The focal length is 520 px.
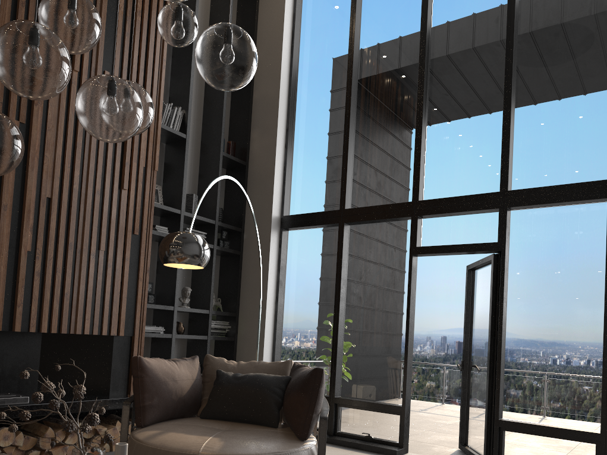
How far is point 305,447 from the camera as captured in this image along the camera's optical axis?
3252 mm

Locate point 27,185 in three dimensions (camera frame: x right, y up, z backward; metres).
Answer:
(-2.13, 0.32, -4.13)

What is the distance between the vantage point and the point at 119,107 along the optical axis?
195cm

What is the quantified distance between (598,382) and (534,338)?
1.98 ft

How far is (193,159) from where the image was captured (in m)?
6.29

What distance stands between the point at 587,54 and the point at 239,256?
399 centimetres

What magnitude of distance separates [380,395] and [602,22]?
3.90 metres

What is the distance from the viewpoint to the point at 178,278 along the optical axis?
5.48 meters

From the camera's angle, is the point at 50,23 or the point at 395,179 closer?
the point at 50,23

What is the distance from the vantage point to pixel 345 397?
5402 mm

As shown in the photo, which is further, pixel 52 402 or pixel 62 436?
pixel 62 436

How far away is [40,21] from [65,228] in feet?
8.18

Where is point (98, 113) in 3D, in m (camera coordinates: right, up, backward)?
(-0.72, 0.40, -1.93)

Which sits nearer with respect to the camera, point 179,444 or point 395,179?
point 179,444

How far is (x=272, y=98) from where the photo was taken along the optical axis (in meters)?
6.54

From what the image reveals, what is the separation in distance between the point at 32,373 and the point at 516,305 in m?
4.33

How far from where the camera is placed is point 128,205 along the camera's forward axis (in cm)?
489

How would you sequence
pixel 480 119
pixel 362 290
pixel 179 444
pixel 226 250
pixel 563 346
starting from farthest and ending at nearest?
pixel 226 250
pixel 362 290
pixel 480 119
pixel 563 346
pixel 179 444

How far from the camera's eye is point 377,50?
611cm

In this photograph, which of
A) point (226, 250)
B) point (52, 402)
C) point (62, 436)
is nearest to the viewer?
point (52, 402)

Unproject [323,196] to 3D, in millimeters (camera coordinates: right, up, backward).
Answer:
(226, 349, -6142)

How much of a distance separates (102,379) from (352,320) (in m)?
2.58

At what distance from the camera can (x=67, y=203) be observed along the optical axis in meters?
4.42
